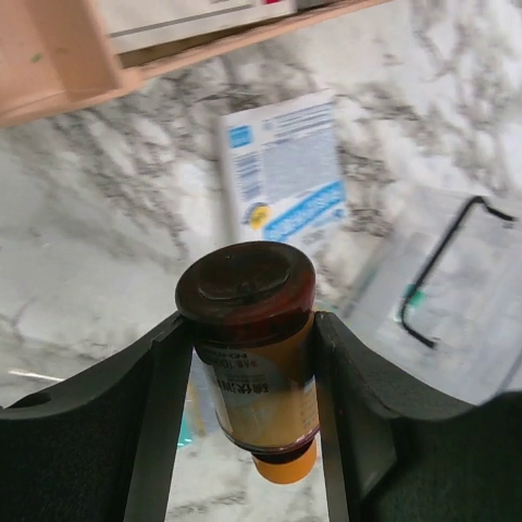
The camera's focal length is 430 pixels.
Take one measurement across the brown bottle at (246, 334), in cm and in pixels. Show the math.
Physical size ≈ 7.4 cm
Edges: (244, 243), (250, 451)
Size in the image = √((250 - 244)² + (451 - 243)²) = 208 px
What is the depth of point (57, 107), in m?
0.154
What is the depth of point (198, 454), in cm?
32.7
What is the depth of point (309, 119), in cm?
27.0
